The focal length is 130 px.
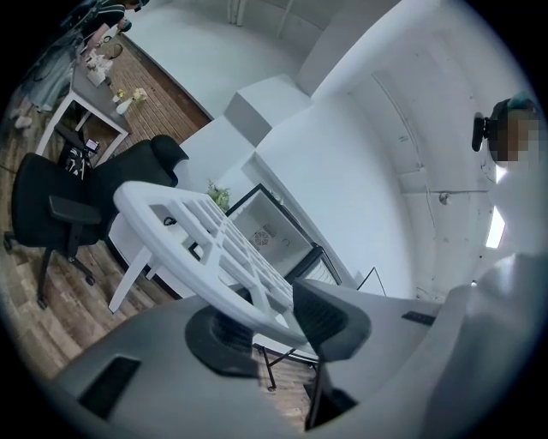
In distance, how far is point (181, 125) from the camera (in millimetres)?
853

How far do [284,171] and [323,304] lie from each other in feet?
3.233

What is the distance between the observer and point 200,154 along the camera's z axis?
2.511 feet

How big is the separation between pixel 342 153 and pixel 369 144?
1.621 feet

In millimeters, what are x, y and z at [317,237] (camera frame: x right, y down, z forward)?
(390, 184, 1139)

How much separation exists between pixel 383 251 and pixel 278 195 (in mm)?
1447

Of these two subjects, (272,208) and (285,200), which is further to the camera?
(285,200)

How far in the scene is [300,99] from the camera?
30.89 inches

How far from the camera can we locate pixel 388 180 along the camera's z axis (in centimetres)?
125.8

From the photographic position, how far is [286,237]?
0.761 m

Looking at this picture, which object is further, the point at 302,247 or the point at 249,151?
the point at 249,151

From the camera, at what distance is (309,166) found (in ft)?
3.303

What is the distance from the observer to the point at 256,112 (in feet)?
2.321

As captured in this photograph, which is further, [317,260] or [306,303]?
[317,260]

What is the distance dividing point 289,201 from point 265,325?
1010mm

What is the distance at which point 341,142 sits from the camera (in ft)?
3.491

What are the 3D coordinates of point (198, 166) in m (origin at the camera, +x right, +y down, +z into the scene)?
(-0.514, -0.344, 0.764)
